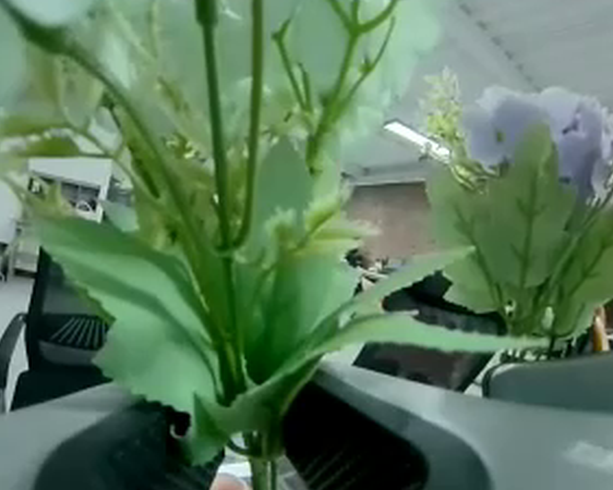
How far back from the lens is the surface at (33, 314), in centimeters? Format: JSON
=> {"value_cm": 84.7}
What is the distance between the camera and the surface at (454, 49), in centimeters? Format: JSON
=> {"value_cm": 237.0}
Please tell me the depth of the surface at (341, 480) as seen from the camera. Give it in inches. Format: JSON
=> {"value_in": 3.3}
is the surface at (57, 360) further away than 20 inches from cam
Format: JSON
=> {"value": true}
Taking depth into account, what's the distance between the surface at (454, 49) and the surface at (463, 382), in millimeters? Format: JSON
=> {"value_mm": 2552}
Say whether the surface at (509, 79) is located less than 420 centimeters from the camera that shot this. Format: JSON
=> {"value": true}
